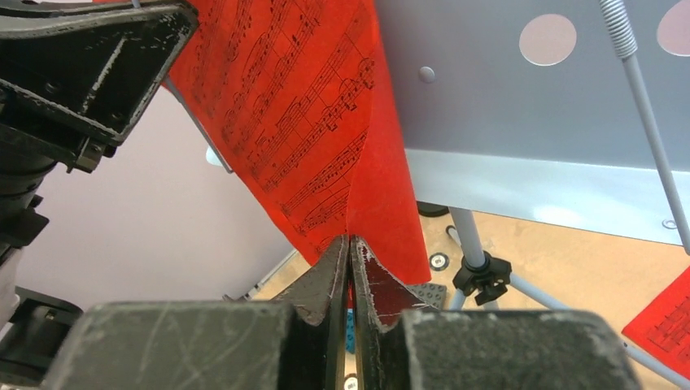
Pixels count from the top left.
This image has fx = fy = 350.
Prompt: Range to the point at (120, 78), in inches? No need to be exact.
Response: 7in.

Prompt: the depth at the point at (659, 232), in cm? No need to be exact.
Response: 13cm.

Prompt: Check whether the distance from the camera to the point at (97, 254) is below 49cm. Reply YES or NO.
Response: NO.

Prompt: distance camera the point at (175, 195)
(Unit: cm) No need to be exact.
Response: 68cm.

